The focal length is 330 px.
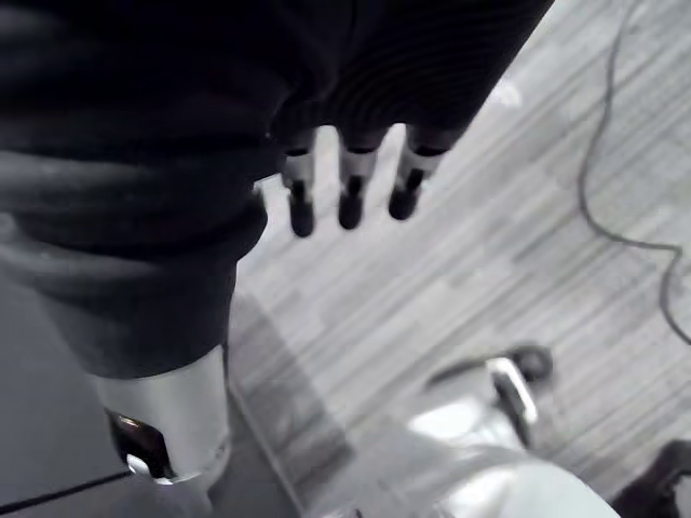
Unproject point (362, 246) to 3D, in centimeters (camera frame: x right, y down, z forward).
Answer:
(5.4, -5.2, 70.2)

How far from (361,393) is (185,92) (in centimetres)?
64.4

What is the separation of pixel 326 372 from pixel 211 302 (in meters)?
0.625

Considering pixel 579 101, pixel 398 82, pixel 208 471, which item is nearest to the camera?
pixel 398 82

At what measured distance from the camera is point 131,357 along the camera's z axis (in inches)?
2.69

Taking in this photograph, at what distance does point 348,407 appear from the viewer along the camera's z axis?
2.066ft

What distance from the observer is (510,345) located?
1.837 feet

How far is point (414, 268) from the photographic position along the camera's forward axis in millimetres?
651

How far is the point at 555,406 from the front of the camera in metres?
0.517

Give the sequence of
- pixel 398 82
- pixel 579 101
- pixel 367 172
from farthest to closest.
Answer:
pixel 579 101 > pixel 367 172 > pixel 398 82

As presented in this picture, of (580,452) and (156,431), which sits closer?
(156,431)

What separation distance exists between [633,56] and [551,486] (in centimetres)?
77.4

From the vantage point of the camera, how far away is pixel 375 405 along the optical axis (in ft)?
2.012

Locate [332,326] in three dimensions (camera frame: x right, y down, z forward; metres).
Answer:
(-0.010, 0.116, 0.681)

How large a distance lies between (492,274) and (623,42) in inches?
20.22

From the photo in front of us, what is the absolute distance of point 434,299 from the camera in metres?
0.623

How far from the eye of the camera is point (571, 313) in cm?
54.0

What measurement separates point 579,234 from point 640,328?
0.564 feet

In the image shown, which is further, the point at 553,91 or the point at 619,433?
the point at 553,91

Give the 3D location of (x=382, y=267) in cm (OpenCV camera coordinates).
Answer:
(9.5, -0.8, 67.4)

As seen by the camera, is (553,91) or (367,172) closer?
(367,172)

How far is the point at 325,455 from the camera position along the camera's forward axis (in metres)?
0.622

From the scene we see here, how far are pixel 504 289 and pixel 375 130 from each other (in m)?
0.585
